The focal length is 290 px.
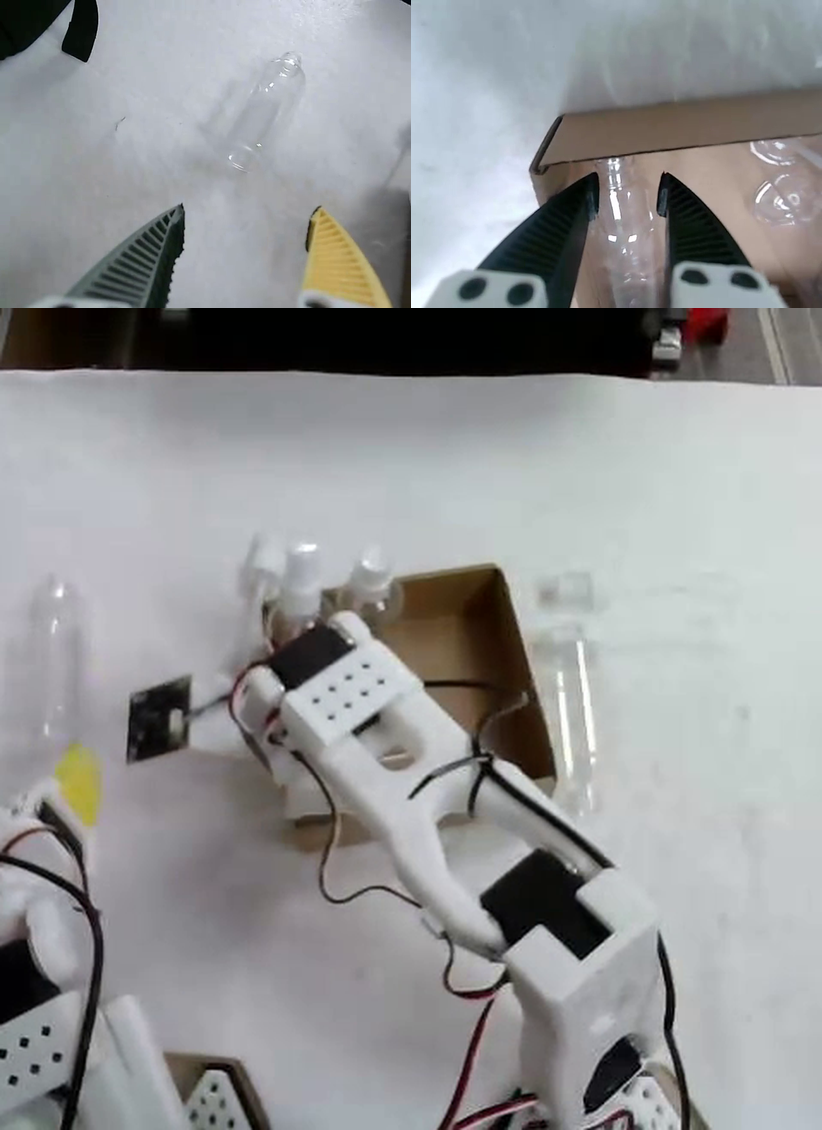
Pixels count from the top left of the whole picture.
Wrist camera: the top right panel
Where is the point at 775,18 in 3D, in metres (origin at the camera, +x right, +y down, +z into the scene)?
(0.066, -0.058, 0.124)

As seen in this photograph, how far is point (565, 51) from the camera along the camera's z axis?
0.422 feet

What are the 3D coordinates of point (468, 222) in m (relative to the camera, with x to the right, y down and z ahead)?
(-0.088, 0.040, 0.168)

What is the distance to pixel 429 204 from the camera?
0.16m

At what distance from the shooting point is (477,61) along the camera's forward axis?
130 mm

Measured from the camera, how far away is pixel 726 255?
89 millimetres

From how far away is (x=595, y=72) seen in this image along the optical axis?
5.21 inches

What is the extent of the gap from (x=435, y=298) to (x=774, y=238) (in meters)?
0.17

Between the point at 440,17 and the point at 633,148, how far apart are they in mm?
100

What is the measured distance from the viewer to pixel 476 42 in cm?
12.7

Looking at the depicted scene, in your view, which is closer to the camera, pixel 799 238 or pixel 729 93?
pixel 729 93

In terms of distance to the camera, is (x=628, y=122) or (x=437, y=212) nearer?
(x=628, y=122)

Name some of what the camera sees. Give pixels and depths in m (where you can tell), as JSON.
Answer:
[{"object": "cardboard box", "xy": [680, 125]}, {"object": "held bottle", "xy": [620, 221], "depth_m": 0.169}]

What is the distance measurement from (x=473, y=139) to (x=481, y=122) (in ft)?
0.04

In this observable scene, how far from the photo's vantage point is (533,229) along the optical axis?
98mm

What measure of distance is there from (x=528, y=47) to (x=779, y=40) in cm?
11.0

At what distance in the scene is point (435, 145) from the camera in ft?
0.48

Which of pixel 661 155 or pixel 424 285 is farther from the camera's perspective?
pixel 424 285
